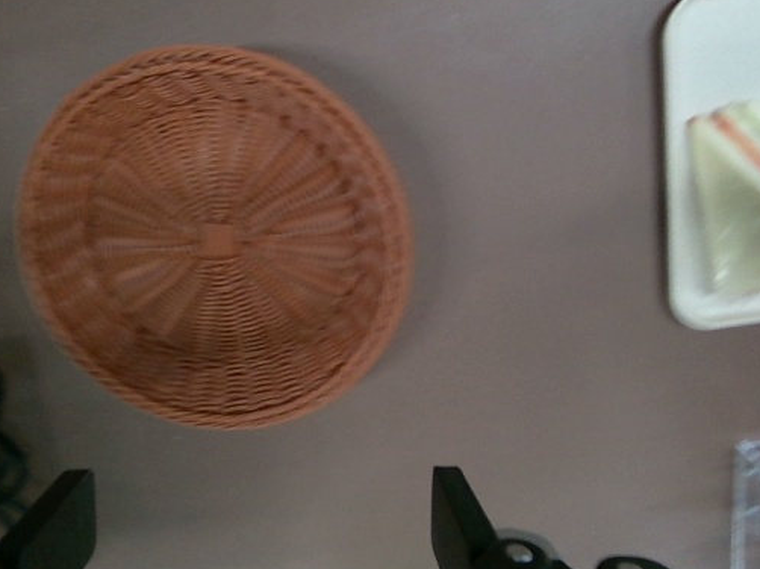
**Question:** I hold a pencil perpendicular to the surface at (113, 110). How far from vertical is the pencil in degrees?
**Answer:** 59

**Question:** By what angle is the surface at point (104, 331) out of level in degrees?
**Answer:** 58

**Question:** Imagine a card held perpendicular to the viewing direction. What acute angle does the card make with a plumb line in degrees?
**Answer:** 71

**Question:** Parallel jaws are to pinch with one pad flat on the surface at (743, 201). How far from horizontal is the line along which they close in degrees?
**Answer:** 90

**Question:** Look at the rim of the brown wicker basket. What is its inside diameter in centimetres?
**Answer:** 27.3

